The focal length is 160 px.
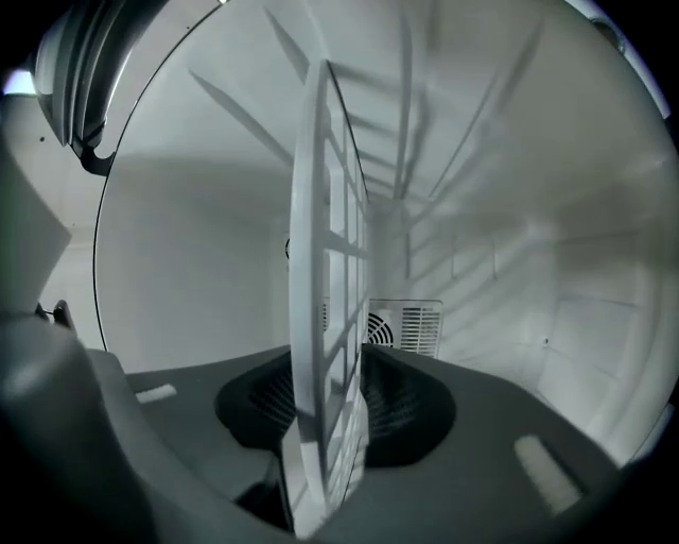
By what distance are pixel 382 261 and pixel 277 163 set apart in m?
0.149

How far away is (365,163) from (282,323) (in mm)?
224

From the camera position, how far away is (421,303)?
0.178 meters

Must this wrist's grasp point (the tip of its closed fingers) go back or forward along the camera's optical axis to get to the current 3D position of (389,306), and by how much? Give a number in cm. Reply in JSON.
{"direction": "forward", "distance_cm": 8.0}

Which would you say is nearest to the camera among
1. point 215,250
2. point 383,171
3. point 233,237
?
point 383,171

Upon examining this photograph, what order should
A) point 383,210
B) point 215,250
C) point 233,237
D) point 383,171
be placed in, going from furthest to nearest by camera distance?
point 383,210 → point 233,237 → point 215,250 → point 383,171

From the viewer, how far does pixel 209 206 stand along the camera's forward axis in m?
0.129

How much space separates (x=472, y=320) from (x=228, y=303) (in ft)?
0.980

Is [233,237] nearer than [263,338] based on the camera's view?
Yes

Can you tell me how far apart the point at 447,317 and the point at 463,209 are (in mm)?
135

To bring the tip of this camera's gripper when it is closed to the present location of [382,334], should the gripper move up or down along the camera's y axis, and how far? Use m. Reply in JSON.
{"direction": "down", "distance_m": 0.027}

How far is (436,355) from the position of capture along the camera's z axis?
176 mm

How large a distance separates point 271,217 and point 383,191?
152 millimetres

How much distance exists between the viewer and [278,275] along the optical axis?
22.1 cm

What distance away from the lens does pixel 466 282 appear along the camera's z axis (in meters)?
0.165

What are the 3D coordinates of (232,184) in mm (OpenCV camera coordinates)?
(-101, -81, 127)

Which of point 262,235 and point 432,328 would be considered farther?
point 262,235

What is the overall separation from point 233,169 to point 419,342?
0.884 ft

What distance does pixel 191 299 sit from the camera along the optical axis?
0.118m

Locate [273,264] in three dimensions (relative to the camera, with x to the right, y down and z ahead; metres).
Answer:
(-0.094, -0.008, 0.221)

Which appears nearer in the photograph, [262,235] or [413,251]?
[413,251]

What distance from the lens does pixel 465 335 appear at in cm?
16.8

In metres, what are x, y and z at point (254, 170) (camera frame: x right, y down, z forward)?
(-0.070, -0.082, 0.112)

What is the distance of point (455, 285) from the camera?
0.168 meters

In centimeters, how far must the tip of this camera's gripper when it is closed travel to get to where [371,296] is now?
9.9

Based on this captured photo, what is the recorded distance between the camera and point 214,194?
12.9 centimetres

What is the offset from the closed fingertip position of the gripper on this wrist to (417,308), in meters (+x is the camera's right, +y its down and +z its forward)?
(0.102, -0.005, 0.073)
